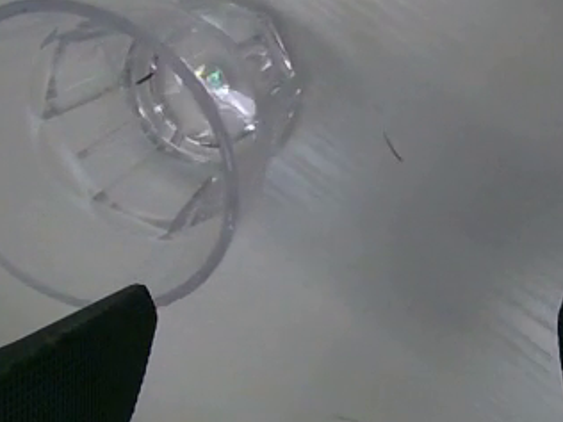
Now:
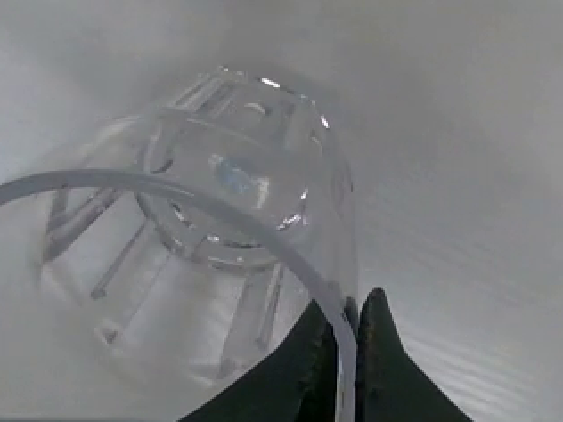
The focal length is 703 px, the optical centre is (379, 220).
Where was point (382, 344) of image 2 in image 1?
on the gripper
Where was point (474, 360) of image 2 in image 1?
out of view
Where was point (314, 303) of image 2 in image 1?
on the gripper
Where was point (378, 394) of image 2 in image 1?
on the gripper
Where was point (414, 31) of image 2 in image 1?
out of view
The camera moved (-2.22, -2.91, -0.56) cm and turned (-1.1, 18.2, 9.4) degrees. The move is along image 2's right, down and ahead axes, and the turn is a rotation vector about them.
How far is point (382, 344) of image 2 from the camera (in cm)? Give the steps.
In image 1: it moves with the camera, so can't triangulate
Depth by eye: about 10.9 cm
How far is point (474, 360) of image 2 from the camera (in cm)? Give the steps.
In image 1: out of view, so can't triangulate
Depth by eye: about 29.3 cm
